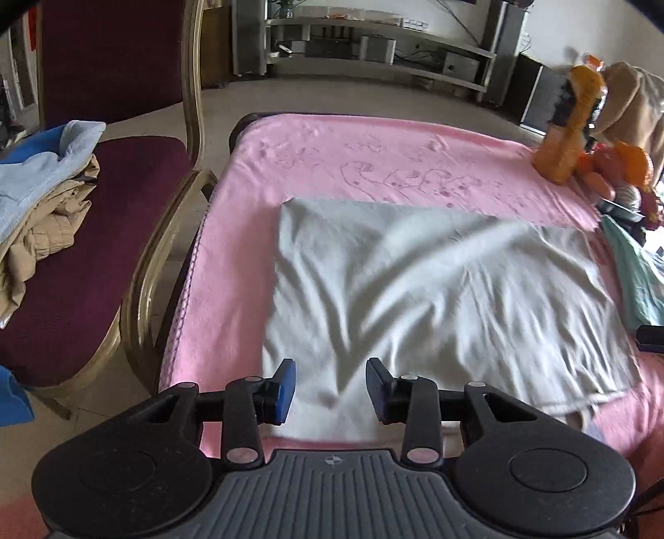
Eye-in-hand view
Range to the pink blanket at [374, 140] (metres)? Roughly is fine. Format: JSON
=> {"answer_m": 0.48}
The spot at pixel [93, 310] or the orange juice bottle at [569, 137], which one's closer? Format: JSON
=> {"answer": "spot at pixel [93, 310]"}
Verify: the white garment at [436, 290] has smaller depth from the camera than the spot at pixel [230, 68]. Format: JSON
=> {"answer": true}
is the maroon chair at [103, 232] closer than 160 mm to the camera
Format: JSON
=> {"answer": false}
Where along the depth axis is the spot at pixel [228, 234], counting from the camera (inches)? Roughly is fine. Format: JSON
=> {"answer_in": 12}
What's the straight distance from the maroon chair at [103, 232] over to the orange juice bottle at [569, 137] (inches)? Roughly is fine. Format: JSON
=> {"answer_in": 29}
